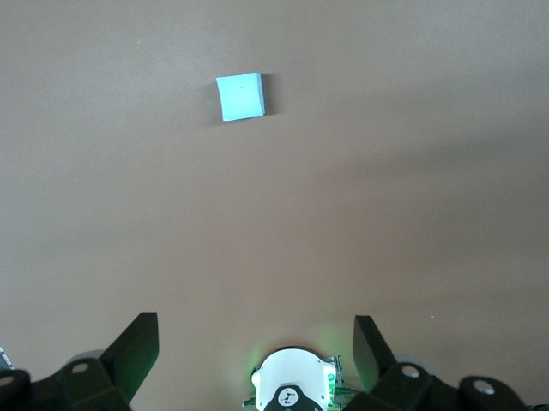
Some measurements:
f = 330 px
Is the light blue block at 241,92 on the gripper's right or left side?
left

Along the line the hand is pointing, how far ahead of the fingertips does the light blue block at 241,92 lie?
33.0 centimetres

